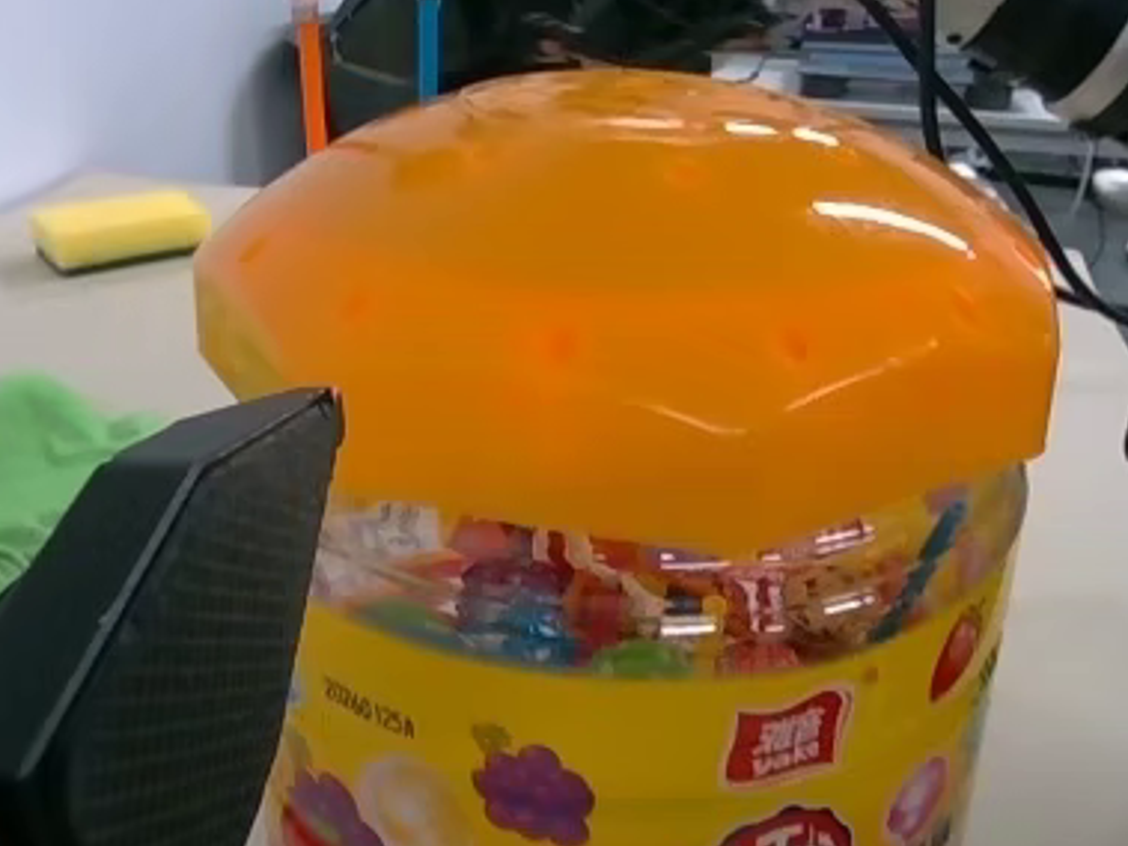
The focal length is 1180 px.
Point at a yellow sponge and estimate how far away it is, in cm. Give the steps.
Position in the image: (84, 236)
Edges: (37, 243), (210, 214)
Apparent size = sqrt((210 - 37)**2 + (243 - 214)**2) = 175 px
Actual size ~ 10.4 cm
Distance = focal length * actual size / apparent size = 1180 * 10.4 / 175 = 70.1 cm
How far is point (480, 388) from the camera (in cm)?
14.2
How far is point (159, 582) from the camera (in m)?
0.067
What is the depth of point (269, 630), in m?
0.084
